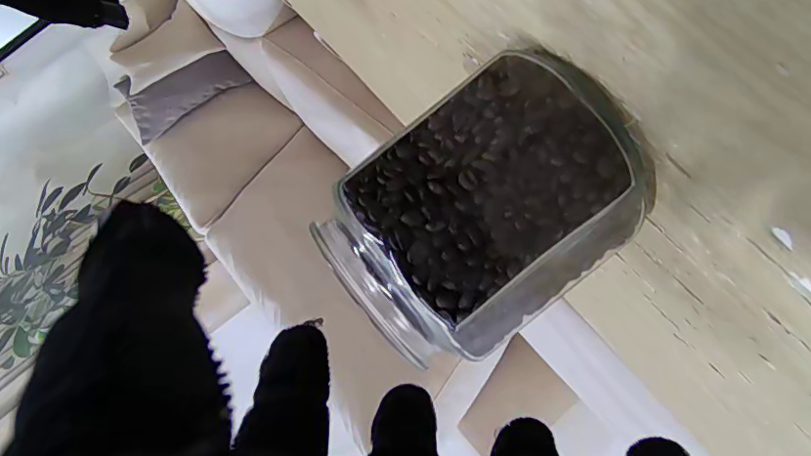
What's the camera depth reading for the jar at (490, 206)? 22.7 cm
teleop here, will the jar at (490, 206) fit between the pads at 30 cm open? yes
